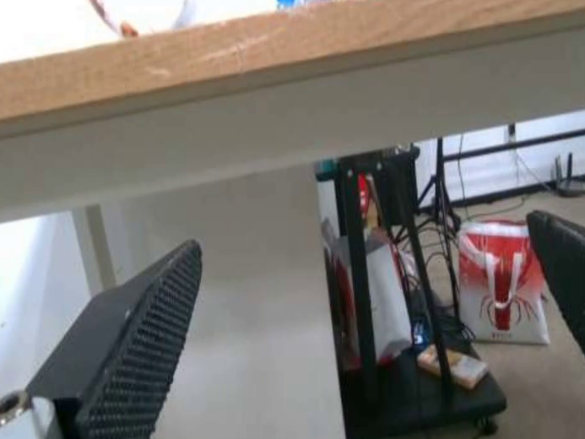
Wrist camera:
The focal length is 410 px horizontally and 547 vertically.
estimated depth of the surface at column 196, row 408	99.8 centimeters
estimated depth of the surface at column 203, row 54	21.2 centimeters
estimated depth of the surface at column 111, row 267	89.0 centimeters
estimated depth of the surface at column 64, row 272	95.2 centimeters
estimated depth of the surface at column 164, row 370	10.3 centimeters
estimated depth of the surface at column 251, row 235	92.3 centimeters
